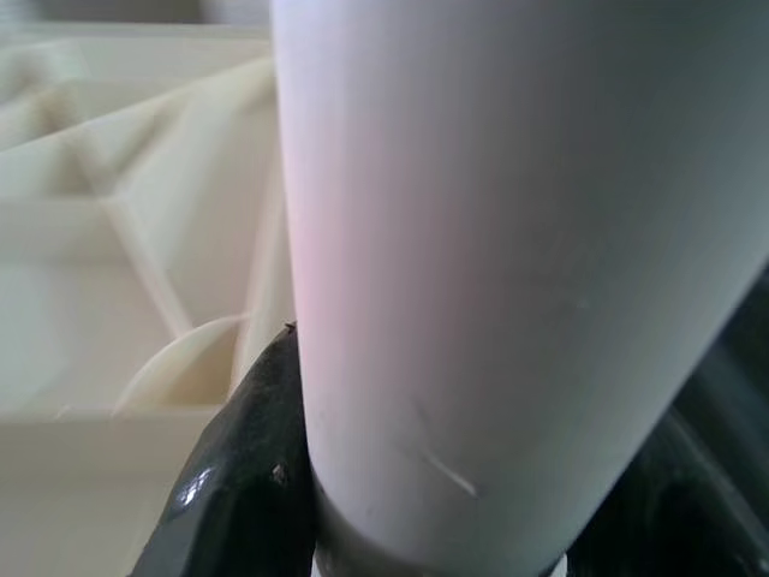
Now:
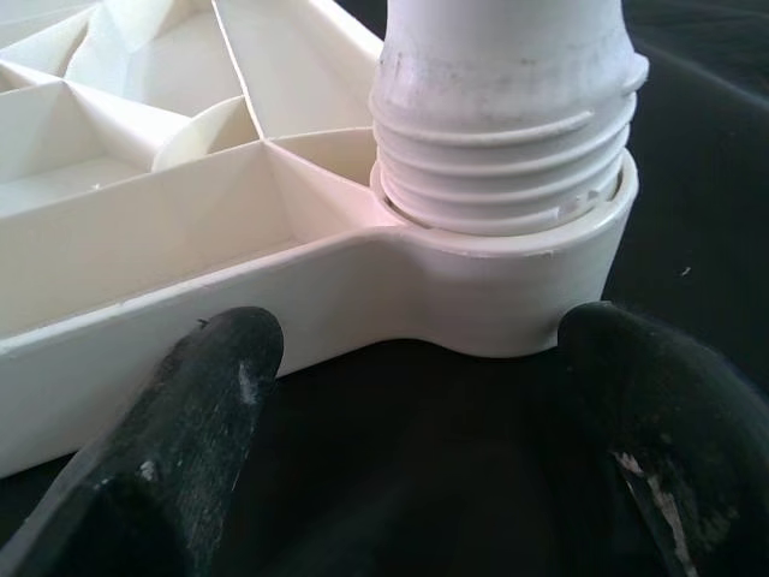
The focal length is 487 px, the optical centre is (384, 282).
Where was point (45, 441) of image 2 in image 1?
out of view
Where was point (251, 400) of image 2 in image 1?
on the gripper
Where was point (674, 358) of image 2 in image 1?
on the gripper
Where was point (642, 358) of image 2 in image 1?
on the gripper
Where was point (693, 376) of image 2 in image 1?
on the gripper
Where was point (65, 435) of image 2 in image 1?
out of view
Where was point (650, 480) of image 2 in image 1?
on the gripper
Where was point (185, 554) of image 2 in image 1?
on the gripper
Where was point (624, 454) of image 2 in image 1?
on the gripper
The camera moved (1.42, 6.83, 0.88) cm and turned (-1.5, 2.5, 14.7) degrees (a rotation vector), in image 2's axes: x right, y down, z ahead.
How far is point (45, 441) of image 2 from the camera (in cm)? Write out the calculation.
In image 1: out of view, so can't triangulate
Depth by eye ≈ 9.7 cm
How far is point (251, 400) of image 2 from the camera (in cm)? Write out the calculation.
In image 1: it moves with the camera, so can't triangulate
Depth by eye ≈ 8.0 cm
